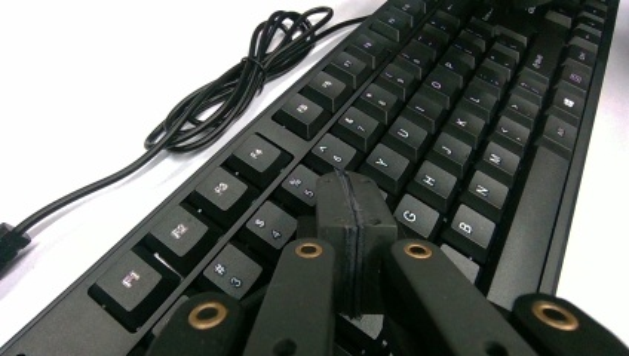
**Question:** So how far away from us is the spot at (327, 241) in this picture? [cm] Just the number.
**Answer:** 7.6

**Question:** So how far away from us is the keyboard at (414, 140) in this picture? [cm] Just the number.
**Answer:** 13.4

**Question:** So how far away from us is the spot at (436, 152) in this picture? [cm] Just the number.
**Answer:** 13.2

**Question:** So how far away from us is the spot at (485, 266) in this picture? [cm] Just the number.
**Answer:** 11.4

**Question:** So how far away from us is the spot at (27, 113) in this picture? [cm] Just the number.
**Answer:** 14.6

**Question:** So how far away from us is the spot at (390, 192) in this picture? [cm] Just the number.
**Answer:** 12.0

